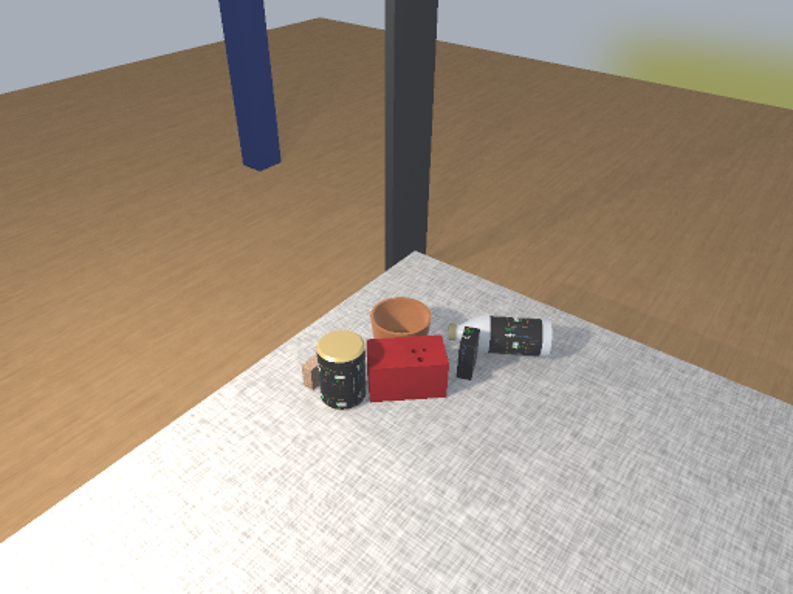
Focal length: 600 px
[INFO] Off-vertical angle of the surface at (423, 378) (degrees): 0°
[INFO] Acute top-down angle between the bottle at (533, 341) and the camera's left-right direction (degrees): 5°
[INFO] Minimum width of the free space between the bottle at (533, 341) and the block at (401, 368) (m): 0.045 metres
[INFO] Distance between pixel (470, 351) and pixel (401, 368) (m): 0.121 metres
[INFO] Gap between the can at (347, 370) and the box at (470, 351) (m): 0.155 metres
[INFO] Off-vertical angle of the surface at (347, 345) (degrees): 90°
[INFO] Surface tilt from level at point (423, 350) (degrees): 2°
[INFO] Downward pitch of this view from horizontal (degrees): 36°
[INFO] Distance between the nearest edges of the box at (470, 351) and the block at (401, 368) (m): 0.024 metres
